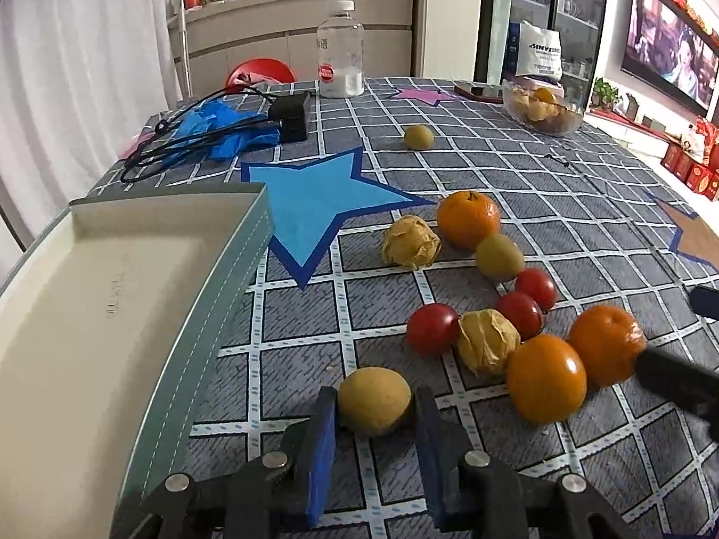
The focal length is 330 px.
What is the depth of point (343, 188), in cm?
22.6
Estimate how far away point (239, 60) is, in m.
1.027
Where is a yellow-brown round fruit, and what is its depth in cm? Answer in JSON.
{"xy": [374, 401], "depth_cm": 10.6}
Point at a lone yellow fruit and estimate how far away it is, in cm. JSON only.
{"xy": [417, 137], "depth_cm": 26.2}
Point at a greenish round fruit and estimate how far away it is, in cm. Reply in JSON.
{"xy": [498, 256], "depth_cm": 15.6}
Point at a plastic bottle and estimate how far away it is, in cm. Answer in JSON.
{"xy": [340, 50], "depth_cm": 34.4}
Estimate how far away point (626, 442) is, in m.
0.110
